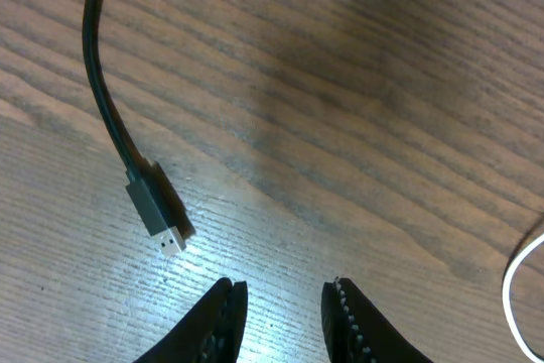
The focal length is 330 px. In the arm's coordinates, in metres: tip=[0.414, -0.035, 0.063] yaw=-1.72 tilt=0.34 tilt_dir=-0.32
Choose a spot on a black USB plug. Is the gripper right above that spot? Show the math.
Black USB plug: pixel (152, 193)
Spot straight below the gripper: (274, 230)
Error right in the picture ≈ -0.058 m
Error up in the picture ≈ 0.021 m
Picture right, in the arm's axes = (cos(yaw), sin(yaw)) = (cos(-1.72), sin(-1.72)) = (-0.149, -0.989)
Picture up, in the arm's axes = (-sin(yaw), cos(yaw)) = (0.989, -0.149)
Move = error right * picture right + error up * picture up = -0.058 * (-0.149, -0.989) + 0.021 * (0.989, -0.149) = (0.029, 0.054) m
New position = tip + move = (0.414, -0.035) + (0.029, 0.054) = (0.443, 0.019) m
Distance to move = sqrt(0.029^2 + 0.054^2) = 0.061 m
Lined up (within 0.02 m)? 0.061 >= 0.02, so no
